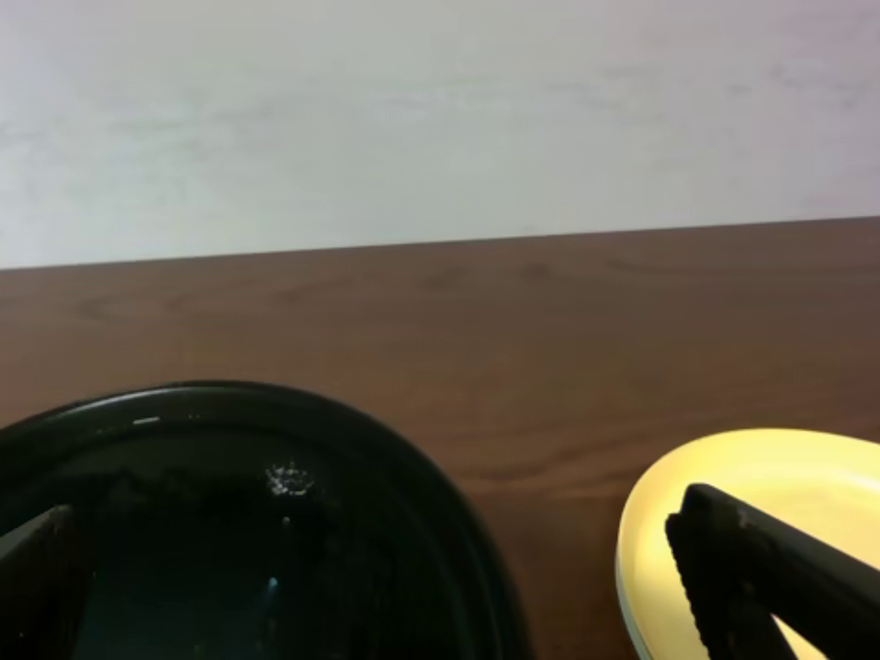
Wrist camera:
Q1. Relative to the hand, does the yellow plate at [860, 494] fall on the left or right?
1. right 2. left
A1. 1. right

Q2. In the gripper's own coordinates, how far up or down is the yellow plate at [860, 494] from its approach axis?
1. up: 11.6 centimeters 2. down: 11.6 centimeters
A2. 2. down: 11.6 centimeters

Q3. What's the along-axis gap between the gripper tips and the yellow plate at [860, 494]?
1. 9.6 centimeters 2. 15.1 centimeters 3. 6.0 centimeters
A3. 2. 15.1 centimeters

